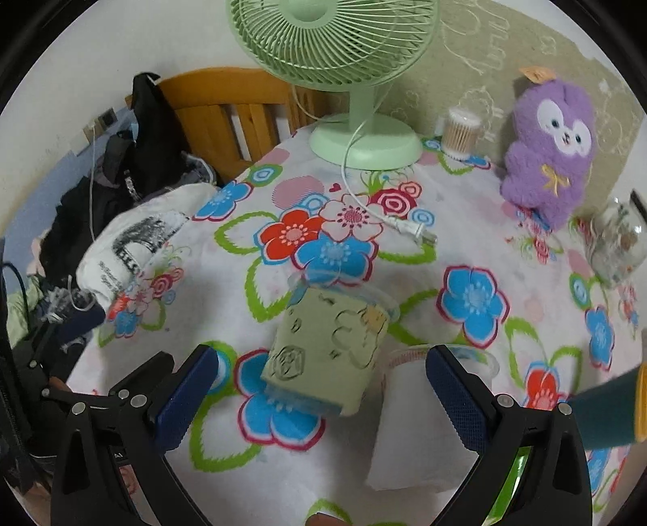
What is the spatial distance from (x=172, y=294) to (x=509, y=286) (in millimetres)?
339

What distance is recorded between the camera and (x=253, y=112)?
18.30 inches

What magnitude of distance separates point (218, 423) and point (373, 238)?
0.21 m

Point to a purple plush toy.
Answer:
(550, 154)

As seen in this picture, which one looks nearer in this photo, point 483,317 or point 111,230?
point 483,317

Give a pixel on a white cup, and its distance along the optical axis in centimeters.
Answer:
(417,437), 9.9 centimeters

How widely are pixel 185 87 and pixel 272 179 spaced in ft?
1.75

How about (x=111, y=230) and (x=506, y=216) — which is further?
(x=111, y=230)

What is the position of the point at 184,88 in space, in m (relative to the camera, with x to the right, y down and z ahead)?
(-0.388, -0.527, 0.469)

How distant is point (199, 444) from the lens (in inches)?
5.69

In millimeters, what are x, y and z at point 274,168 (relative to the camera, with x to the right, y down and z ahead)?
(-64, -146, 312)

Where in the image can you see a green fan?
[348,61]

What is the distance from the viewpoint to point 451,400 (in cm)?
8.0

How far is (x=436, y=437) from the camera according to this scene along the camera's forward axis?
93 mm

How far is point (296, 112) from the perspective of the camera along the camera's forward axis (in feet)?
1.34

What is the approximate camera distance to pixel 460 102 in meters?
0.27

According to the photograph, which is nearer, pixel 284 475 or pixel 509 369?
pixel 284 475

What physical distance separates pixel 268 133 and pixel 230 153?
0.658 feet

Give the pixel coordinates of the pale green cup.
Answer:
[328, 352]

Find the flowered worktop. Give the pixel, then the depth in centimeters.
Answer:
(465, 227), 24.1 centimeters

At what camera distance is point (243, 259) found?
234mm

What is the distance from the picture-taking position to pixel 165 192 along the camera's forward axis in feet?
2.10
